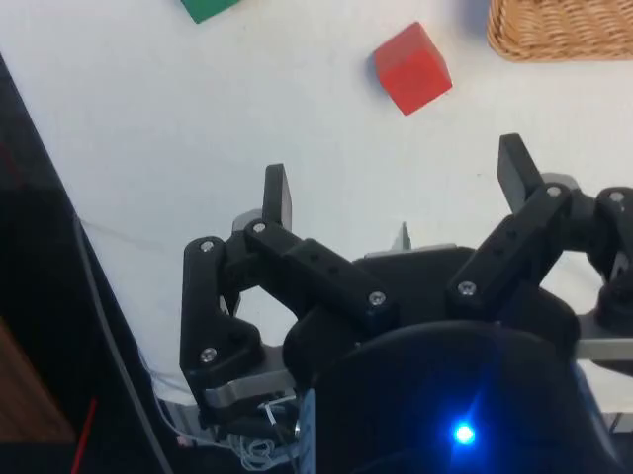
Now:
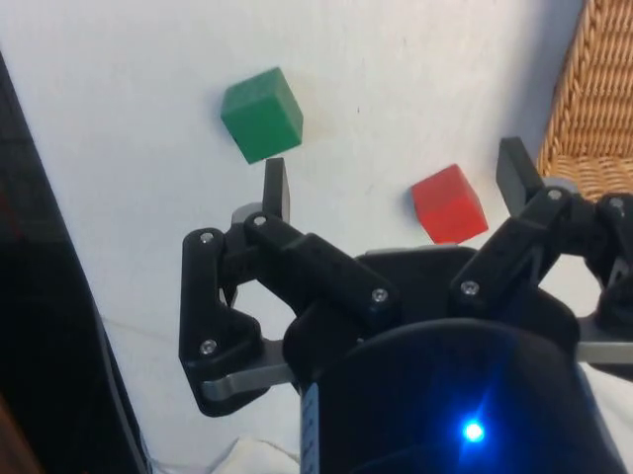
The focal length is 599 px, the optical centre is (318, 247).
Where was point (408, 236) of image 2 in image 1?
[374, 108]
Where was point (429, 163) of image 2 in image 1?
[389, 22]
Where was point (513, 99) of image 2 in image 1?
out of view
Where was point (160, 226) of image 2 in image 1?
[122, 112]
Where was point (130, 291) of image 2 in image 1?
[102, 188]
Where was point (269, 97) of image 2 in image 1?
out of view
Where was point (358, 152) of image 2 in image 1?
[314, 14]
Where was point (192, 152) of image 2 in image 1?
[143, 24]
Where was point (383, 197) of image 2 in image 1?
[345, 66]
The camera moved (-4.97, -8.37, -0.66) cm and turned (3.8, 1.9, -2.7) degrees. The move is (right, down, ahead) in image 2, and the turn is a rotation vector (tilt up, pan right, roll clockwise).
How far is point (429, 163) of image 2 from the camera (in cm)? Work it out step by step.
In image 1: (389, 22)
Lens distortion: small
Corrected for the turn = (389, 22) rotated by (-3.8, -1.9, 2.7) degrees = (377, 70)
Disparity in y = 70 - 163 = -93 px
Pixels from centre = 70 - 247 = -177 px
Depth = (focal length * move down - pixels from centre * move ahead) / disparity = (599 * (-8.37) - (-177) * (-0.66)) / (-93) = (-5013.63 - 116.82) / (-93) = -5130.45 / (-93) = 55.2 cm
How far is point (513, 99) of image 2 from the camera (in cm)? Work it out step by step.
In image 1: out of view, so can't triangulate
Depth by eye: about 51.8 cm
